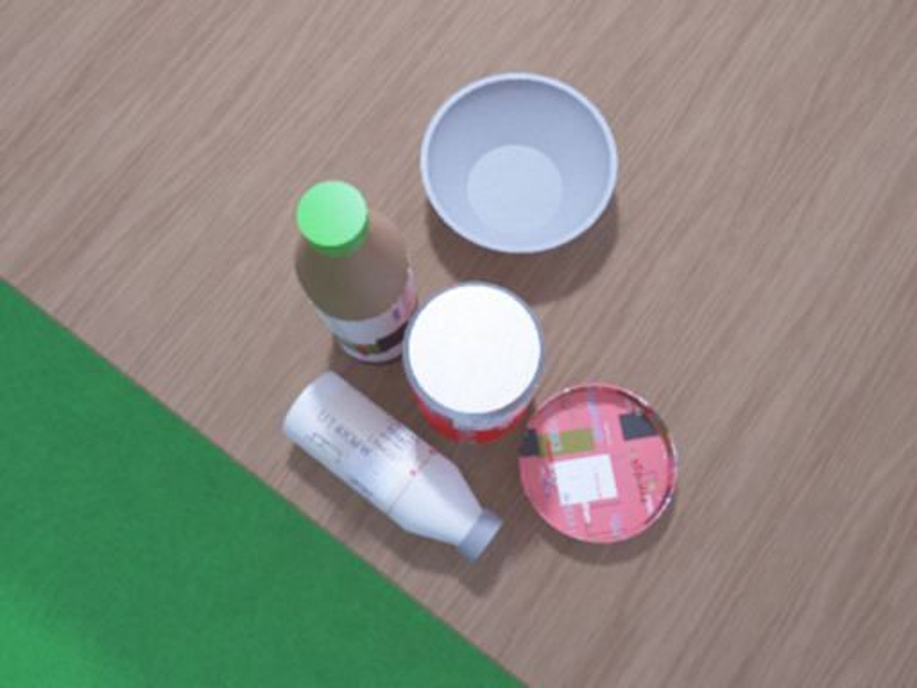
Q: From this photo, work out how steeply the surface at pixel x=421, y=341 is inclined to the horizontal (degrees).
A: 1°
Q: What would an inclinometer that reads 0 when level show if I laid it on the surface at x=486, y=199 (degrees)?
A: 0°
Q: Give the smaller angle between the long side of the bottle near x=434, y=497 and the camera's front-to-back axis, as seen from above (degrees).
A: 50°
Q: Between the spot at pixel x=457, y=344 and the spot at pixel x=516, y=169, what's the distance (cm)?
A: 18.8 cm
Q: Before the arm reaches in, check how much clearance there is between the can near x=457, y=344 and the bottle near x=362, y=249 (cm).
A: 1.0 cm
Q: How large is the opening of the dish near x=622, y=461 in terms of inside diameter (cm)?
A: 9.3 cm
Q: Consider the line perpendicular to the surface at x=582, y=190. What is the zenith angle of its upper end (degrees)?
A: 54°
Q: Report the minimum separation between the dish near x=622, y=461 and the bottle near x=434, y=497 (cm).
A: 2.1 cm
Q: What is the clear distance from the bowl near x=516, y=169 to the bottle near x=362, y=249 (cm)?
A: 4.2 cm
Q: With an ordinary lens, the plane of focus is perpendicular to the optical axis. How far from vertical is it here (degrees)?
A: 76°
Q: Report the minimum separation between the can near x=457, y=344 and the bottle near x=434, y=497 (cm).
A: 1.1 cm
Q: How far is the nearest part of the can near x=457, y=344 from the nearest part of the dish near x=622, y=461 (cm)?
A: 0.5 cm
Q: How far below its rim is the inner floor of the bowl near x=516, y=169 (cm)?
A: 4.1 cm
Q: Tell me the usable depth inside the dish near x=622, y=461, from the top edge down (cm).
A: 1.5 cm
